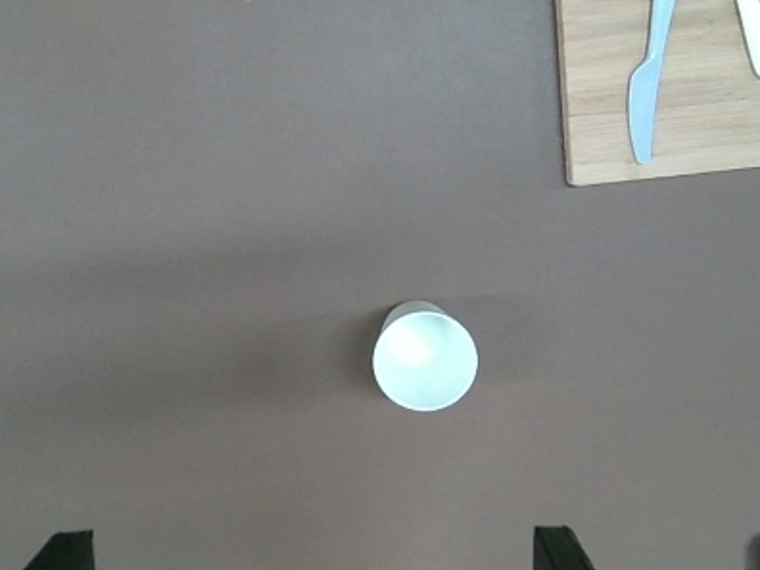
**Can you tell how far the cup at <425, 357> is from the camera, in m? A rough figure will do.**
0.55 m

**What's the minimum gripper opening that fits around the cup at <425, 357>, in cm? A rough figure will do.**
8 cm

